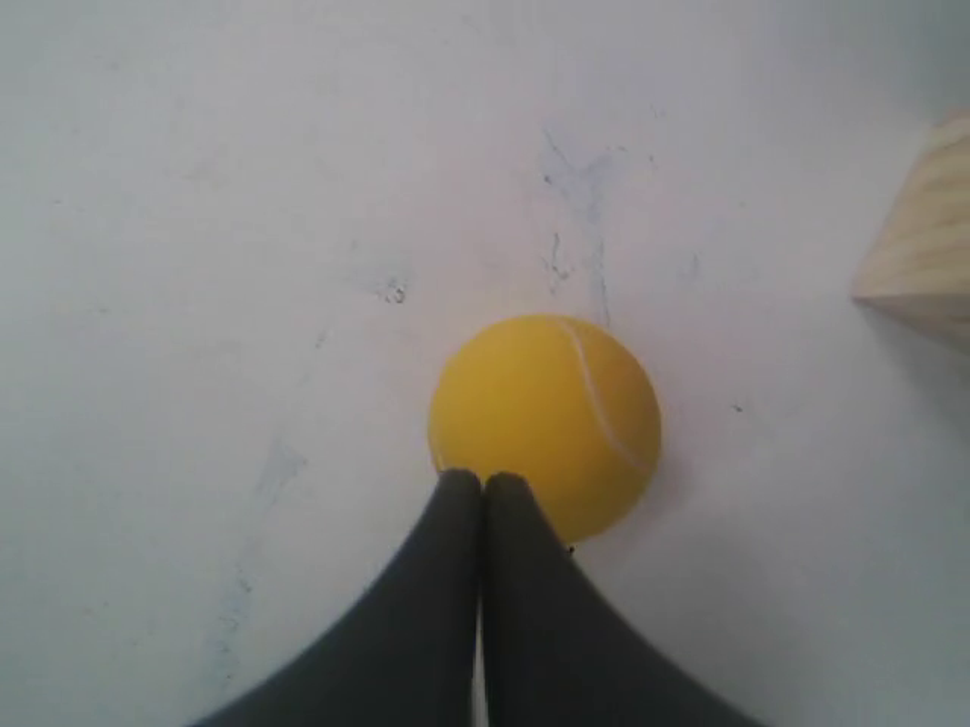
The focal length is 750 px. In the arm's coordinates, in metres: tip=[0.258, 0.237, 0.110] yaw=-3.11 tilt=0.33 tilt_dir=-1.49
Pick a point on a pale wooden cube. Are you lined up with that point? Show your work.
Pale wooden cube: pixel (923, 247)
Spot straight below the gripper: (480, 432)
Error right in the picture: about 0.115 m
Error up in the picture: about 0.055 m
Picture right, in the arm's axes = (cos(yaw), sin(yaw)) = (cos(-3.11), sin(-3.11)) = (-1.000, -0.032)
Picture up, in the arm's axes = (-sin(yaw), cos(yaw)) = (0.032, -1.000)
Move = error right * picture right + error up * picture up = 0.115 * (-1.000, -0.032) + 0.055 * (0.032, -1.000) = (-0.113, -0.059) m
New position = tip + move = (0.258, 0.237) + (-0.113, -0.059) = (0.145, 0.178) m
Length of the move = sqrt((-0.113)^2 + (-0.059)^2) = 0.127 m
Lined up (within 0.02 m)? 0.127 >= 0.02, so no
